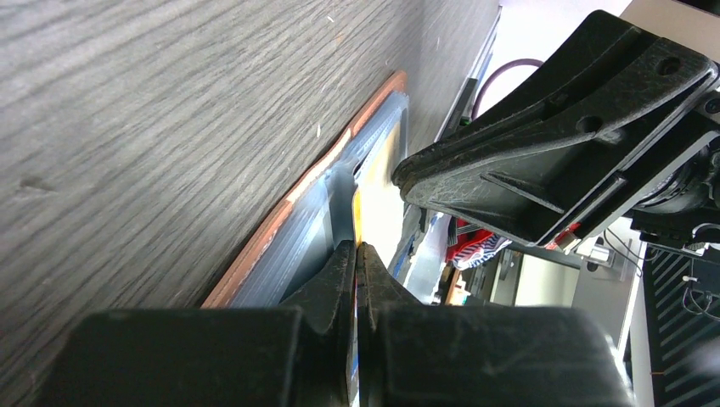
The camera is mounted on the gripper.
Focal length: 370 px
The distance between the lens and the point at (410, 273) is 37.6 cm.
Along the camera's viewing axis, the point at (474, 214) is 17.5 cm out.
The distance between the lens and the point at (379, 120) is 15.3 cm.
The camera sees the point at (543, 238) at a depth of 18.4 cm.
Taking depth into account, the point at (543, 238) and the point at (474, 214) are 4.2 cm apart.
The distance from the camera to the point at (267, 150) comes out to 9.5 cm.
